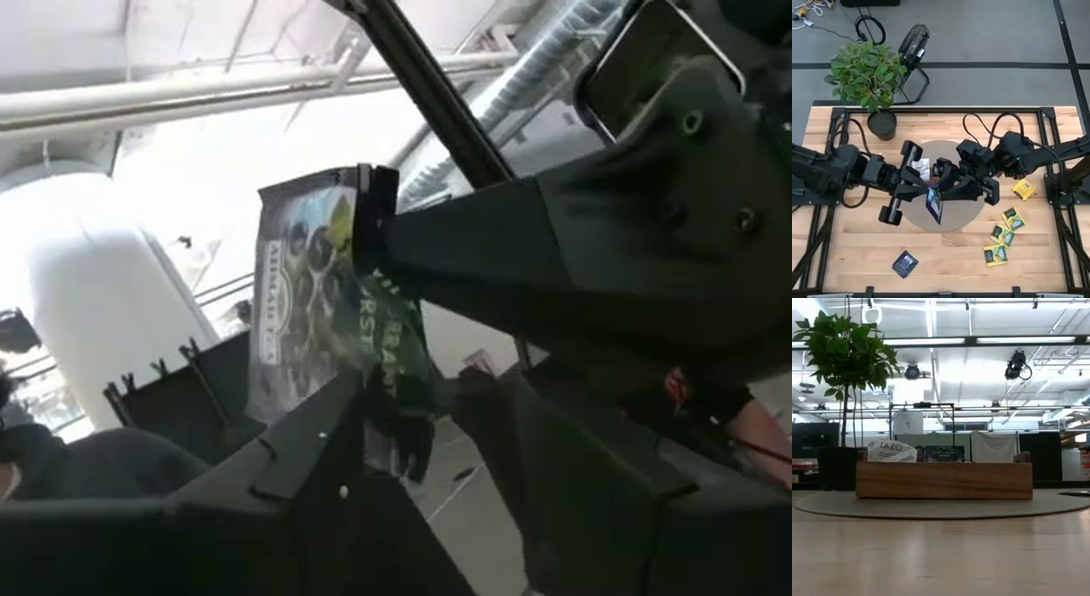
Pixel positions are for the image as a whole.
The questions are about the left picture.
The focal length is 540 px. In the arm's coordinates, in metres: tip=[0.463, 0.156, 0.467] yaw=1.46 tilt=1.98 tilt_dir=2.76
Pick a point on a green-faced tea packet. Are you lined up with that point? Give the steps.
Green-faced tea packet: at (312, 298)
Spot straight below the gripper: (446, 394)
Gap right in the image ≈ -0.014 m
Gap up in the image ≈ 0.009 m
Image right, in the arm's axes = (cos(yaw), sin(yaw)) = (cos(1.46), sin(1.46)) = (0.111, 0.994)
Image up, in the arm's axes = (-sin(yaw), cos(yaw)) = (-0.994, 0.111)
Move = gap right × image right + gap up × image up = -0.014 × (0.111, 0.994) + 0.009 × (-0.994, 0.111) = (-0.010, -0.013) m
Goal = tip + move = (0.463, 0.156) + (-0.010, -0.013) = (0.453, 0.143) m
Distance to move = √((-0.010)² + (-0.013)²) = 0.016 m
Lined up (within 0.02 m)? 0.016 < 0.02, so yes
